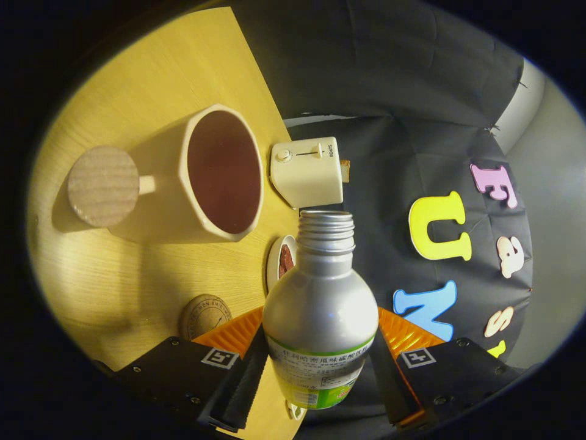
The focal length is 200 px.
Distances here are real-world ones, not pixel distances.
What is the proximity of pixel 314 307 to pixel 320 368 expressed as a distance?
45 millimetres

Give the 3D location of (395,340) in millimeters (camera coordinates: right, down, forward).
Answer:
(51, 73, 77)

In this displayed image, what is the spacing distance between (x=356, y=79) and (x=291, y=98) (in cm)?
30.3

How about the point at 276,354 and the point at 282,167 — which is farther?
the point at 282,167

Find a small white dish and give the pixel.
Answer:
[281,262]

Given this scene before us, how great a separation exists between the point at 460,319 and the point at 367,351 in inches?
30.94

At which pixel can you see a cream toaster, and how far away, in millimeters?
(307, 172), 417 millimeters

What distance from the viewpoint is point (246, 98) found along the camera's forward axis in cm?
36.7

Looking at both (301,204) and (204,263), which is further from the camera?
(301,204)

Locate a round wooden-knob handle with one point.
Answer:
(103, 186)

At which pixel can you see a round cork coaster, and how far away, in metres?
[204, 315], 0.163 metres

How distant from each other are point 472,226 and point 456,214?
0.327 feet

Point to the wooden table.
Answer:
(109,275)

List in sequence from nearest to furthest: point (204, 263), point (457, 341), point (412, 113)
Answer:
point (457, 341)
point (204, 263)
point (412, 113)

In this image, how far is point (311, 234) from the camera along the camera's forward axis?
90 mm

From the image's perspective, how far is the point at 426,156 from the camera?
2.262 feet

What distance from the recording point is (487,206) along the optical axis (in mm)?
568

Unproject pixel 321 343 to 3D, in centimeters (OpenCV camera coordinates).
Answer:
(1.1, 6.5, 7.6)

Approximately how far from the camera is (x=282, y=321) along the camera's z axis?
86 mm

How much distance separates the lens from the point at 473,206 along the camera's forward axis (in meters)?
0.59

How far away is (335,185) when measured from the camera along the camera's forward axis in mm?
433

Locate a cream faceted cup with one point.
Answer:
[212,177]

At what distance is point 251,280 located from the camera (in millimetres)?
290
